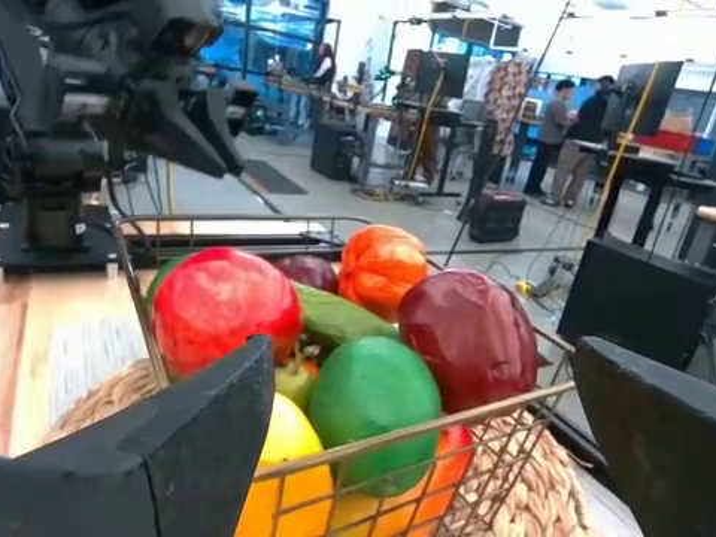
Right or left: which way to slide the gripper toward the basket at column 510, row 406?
right
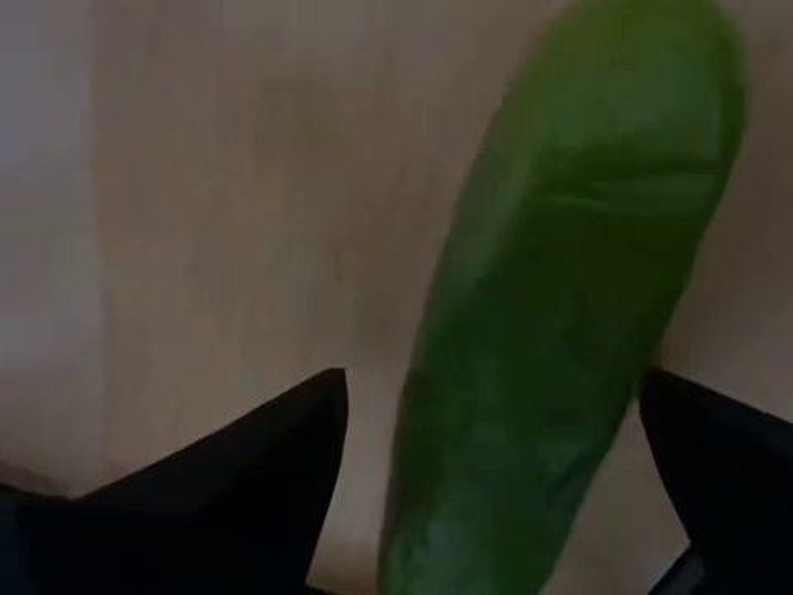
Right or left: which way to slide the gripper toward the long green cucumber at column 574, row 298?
right
